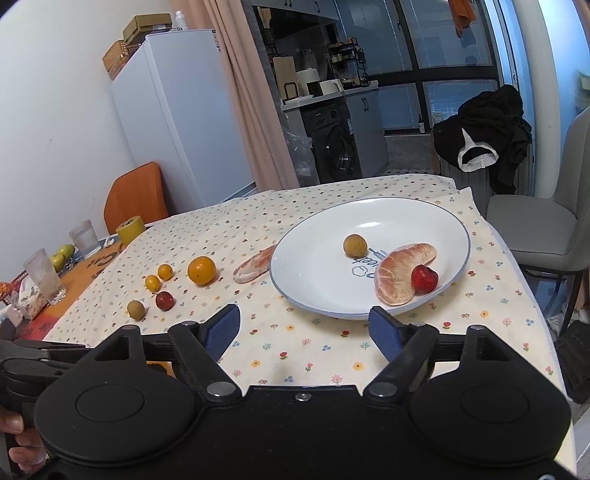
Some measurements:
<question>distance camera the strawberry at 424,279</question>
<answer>About 0.218 m.</answer>
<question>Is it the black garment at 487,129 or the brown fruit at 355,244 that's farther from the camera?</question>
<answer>Looks like the black garment.</answer>
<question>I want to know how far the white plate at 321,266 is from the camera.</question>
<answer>Estimated at 0.316 m.</answer>
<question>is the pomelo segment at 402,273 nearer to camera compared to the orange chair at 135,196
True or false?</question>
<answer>True.</answer>
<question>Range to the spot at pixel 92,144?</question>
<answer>1.082 m, roughly.</answer>
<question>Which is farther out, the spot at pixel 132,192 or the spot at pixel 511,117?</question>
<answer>I'd go with the spot at pixel 132,192.</answer>
